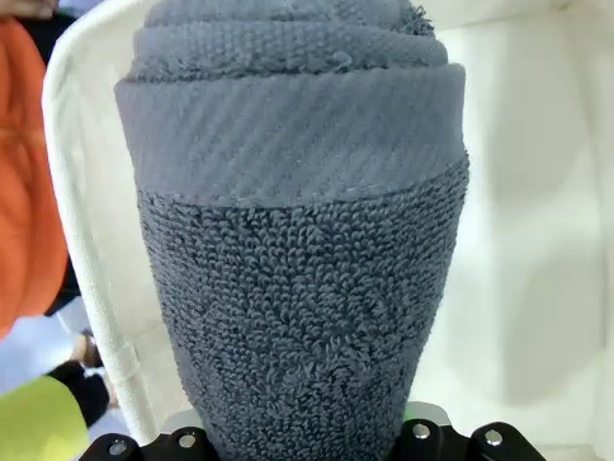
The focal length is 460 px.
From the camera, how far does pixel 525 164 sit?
216 mm

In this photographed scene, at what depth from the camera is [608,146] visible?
0.186 metres

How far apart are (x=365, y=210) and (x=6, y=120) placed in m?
0.425

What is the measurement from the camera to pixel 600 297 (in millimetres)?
212

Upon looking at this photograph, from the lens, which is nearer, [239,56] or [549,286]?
[239,56]

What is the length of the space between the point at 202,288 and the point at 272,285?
0.043ft

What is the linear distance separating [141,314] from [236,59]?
0.156m

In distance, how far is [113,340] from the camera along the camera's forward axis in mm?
176

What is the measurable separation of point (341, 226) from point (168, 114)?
1.30 inches

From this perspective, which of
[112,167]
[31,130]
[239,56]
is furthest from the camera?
[31,130]

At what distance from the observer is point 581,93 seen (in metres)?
0.195

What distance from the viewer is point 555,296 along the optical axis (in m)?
0.223

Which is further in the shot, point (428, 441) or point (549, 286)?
point (549, 286)

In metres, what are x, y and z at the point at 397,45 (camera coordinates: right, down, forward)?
(0.014, -0.030, 0.069)

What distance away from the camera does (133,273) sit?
192 millimetres

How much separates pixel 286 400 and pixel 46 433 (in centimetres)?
152.0

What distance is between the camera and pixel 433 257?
84 mm

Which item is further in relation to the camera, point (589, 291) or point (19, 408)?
point (19, 408)

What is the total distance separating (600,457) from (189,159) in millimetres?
290

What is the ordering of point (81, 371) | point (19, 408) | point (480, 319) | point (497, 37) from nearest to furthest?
point (497, 37)
point (480, 319)
point (19, 408)
point (81, 371)

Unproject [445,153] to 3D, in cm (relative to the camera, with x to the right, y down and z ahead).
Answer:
(2.4, -1.4, 7.8)

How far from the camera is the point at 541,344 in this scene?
0.758 feet

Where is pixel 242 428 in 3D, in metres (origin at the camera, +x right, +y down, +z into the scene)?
(-0.014, 0.042, 0.092)
